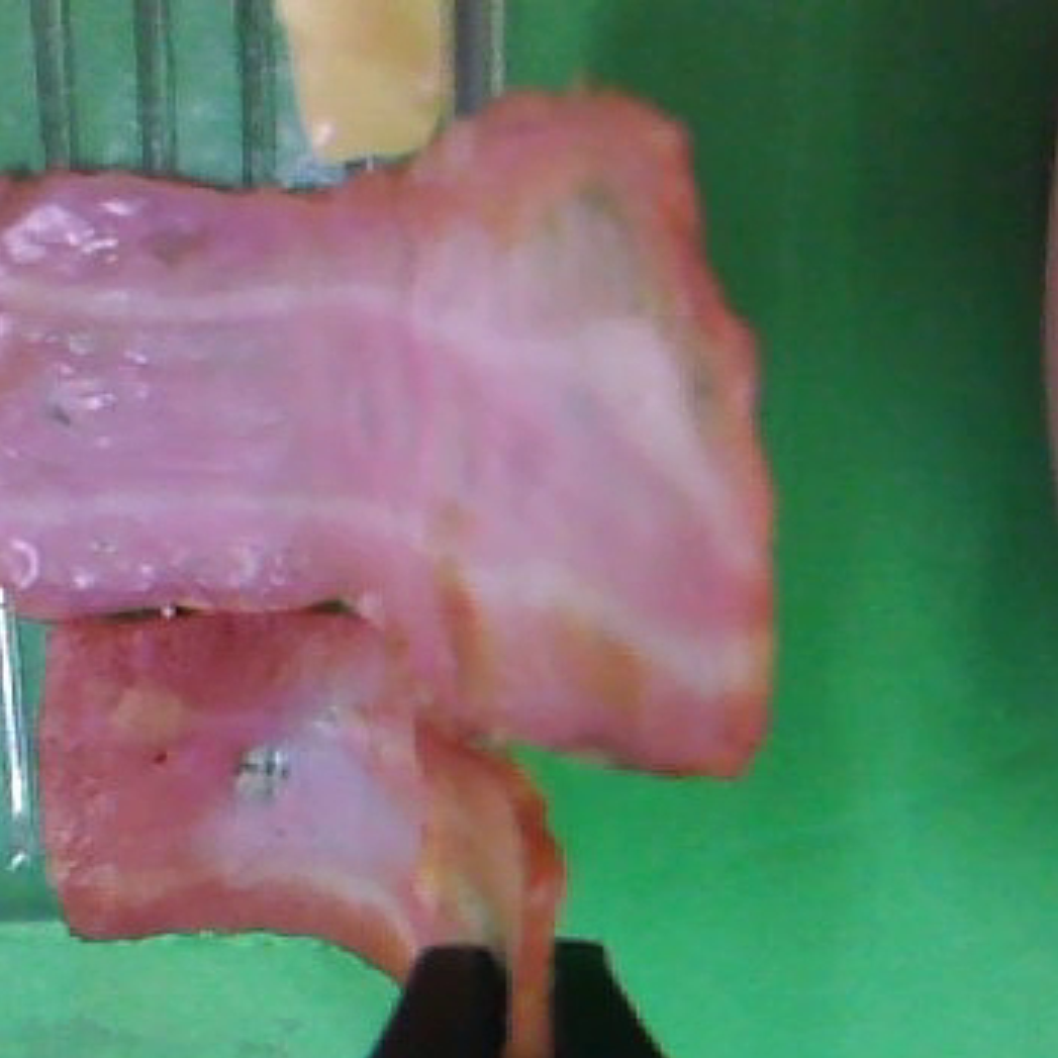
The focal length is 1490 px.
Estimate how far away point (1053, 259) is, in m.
0.14
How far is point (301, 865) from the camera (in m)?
0.18
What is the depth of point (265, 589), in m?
0.17
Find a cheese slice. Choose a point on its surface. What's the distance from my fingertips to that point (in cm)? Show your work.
Where the fingertips would meet: pixel (499, 1053), depth ~ 12.1 cm
Cheese slice: pixel (368, 59), depth ~ 15.4 cm
Ahead = object depth - fingertip depth = 15.4 - 12.1 = 3.3 cm
Right of the fingertips ~ -1.3 cm
Down from the fingertips ~ -9.3 cm
Distance = sqrt(ahead**2 + right**2 + down**2) = sqrt(3.3**2 + (-1.3)**2 + (-9.3)**2) = 10.0 cm
